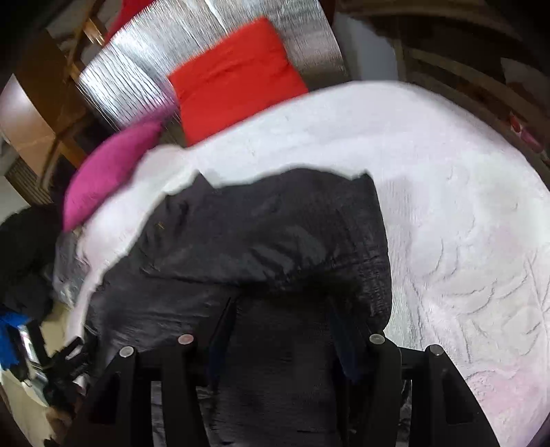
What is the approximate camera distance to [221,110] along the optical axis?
0.503 meters

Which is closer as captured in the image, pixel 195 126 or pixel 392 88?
pixel 392 88

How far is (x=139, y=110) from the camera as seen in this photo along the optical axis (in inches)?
24.03

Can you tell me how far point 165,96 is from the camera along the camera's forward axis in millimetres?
599

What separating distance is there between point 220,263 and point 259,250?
0.136 feet

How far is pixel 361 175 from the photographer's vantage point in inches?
6.60

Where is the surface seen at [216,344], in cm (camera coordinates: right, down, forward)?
(-2.4, 4.1, 7.3)

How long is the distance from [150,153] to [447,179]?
0.638 metres

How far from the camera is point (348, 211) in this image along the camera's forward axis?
153mm

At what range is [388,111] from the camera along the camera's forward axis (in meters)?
0.268

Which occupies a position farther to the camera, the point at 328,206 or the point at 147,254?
the point at 147,254

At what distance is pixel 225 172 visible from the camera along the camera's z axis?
0.328m

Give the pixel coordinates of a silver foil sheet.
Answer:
(144, 76)

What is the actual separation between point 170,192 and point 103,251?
0.337 meters

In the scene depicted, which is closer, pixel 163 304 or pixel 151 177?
pixel 163 304

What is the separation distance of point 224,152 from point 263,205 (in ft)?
0.771

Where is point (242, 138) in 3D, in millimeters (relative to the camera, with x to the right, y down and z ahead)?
(-71, -202, 388)

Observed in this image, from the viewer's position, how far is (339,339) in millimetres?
80
